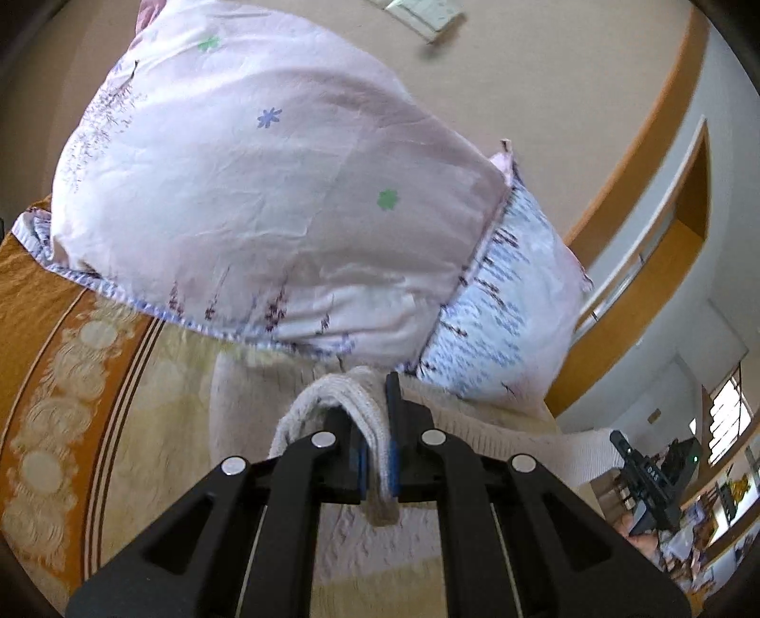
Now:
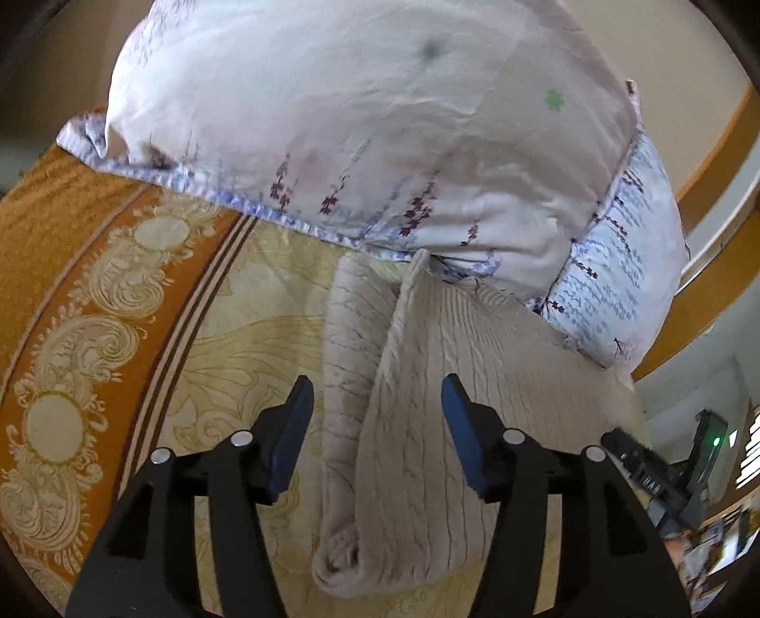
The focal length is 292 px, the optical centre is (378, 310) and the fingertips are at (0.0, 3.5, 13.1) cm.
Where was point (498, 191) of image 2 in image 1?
[343, 286]
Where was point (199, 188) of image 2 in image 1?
[121, 295]
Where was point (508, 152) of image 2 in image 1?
[344, 256]
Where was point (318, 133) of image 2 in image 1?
[194, 265]
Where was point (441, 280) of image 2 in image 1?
[309, 361]
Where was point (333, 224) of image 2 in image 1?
[216, 326]
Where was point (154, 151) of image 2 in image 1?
[87, 265]
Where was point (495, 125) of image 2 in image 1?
[327, 238]
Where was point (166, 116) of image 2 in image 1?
[94, 244]
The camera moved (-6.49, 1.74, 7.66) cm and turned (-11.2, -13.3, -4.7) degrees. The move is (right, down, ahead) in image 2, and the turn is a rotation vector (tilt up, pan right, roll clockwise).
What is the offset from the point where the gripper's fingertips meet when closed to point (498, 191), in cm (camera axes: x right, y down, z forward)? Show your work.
Same point in image 1: (343, 286)
Lens distortion: too large to triangulate
Depth by eye ~ 22.4 cm
Right of the camera ~ 10.5 cm
Down from the camera ~ -10.3 cm
Offset = (right, down, depth) - fingertips = (10.5, -10.3, 22.4) - (0.0, 3.5, 13.1) = (10.5, -13.8, 9.3) cm
Between the fingers? no
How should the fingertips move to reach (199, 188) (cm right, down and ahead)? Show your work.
Same point in image 1: (121, 295)
Lens distortion: too large to triangulate
Depth by eye ~ 19.6 cm
Right of the camera ~ -15.0 cm
Down from the camera ~ -10.3 cm
Offset = (right, down, depth) - fingertips = (-15.0, -10.3, 19.6) - (0.0, 3.5, 13.1) = (-15.0, -13.8, 6.5) cm
Between the fingers? no
